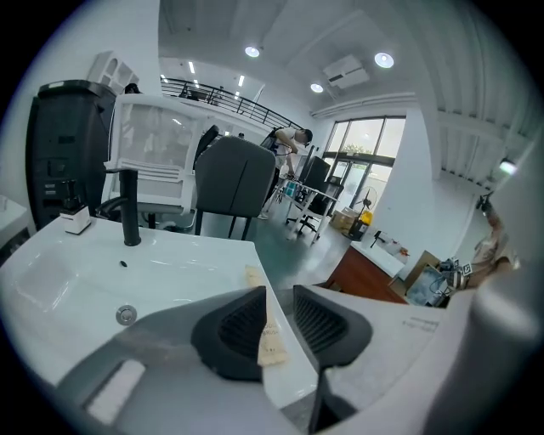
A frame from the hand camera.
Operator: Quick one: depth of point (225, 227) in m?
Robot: Its depth is about 1.41 m.
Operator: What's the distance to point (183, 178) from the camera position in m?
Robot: Approximately 0.57 m.
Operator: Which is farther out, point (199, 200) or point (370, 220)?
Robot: I think point (370, 220).
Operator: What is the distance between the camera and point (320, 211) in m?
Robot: Close to 1.87 m.
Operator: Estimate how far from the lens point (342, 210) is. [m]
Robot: Roughly 3.74 m from the viewpoint.
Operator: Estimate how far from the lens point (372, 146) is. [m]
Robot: That's 3.25 m.
